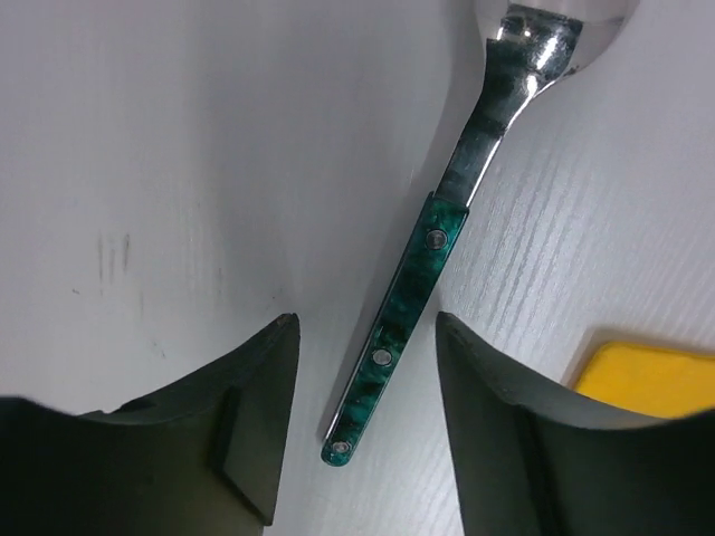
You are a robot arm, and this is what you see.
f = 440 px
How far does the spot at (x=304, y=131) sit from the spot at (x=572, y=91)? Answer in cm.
7.5cm
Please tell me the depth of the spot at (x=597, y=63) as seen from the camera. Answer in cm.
11.6cm
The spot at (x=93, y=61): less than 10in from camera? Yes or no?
Yes
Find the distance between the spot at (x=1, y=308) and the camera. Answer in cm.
15.1cm
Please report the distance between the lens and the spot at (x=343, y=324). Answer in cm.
15.0cm
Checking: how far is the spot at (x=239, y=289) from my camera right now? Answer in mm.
146mm
